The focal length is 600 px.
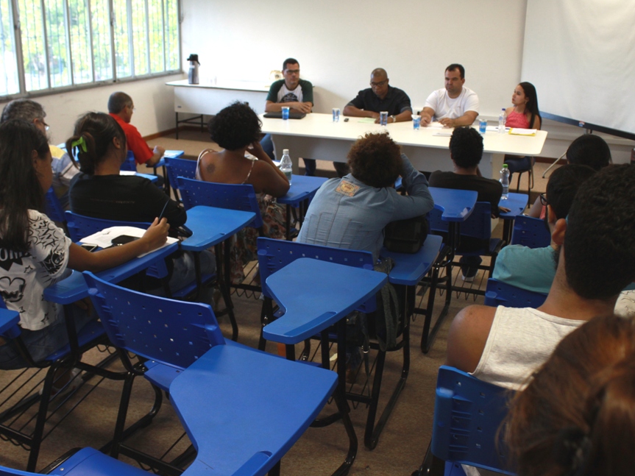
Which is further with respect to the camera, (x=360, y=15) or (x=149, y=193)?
(x=360, y=15)

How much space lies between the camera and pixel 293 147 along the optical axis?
17.9 feet

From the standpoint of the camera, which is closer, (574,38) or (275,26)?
(574,38)

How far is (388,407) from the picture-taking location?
2435 mm

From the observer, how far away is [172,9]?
28.4ft

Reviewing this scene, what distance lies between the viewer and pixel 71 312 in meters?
1.98

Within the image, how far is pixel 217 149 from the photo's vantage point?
7595mm

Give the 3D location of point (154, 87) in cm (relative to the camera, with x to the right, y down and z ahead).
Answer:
(-227, -209, 835)

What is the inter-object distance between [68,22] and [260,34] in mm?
2586

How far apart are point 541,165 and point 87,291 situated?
657cm

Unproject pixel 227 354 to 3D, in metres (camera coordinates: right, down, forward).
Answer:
(-0.21, 0.27, 1.38)

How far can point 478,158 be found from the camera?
3477mm

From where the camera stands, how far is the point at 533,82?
23.0 ft

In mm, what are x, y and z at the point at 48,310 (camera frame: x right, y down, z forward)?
(-894, 242, 1988)

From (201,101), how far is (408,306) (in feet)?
21.1

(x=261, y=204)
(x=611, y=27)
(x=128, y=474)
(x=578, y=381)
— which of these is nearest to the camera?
(x=578, y=381)

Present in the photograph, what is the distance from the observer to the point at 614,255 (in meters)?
1.19

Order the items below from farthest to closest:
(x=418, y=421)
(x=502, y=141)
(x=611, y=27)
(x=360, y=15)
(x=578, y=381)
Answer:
(x=360, y=15), (x=611, y=27), (x=502, y=141), (x=418, y=421), (x=578, y=381)

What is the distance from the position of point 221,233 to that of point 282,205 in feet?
3.35

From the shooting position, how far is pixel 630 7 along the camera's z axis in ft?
18.7

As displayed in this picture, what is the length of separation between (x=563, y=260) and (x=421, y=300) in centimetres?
200

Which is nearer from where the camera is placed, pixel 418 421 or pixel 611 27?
pixel 418 421

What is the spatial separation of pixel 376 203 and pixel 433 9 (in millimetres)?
5818
